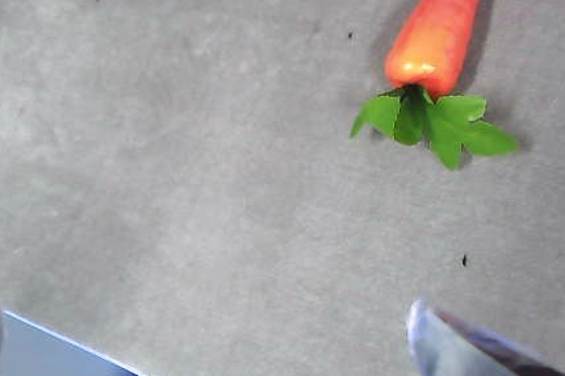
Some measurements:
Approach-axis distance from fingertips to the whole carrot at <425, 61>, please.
0.223 m.
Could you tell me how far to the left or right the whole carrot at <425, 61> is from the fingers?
Right: 0.120 m.
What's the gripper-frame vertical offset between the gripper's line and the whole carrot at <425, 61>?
Up: 0.026 m.
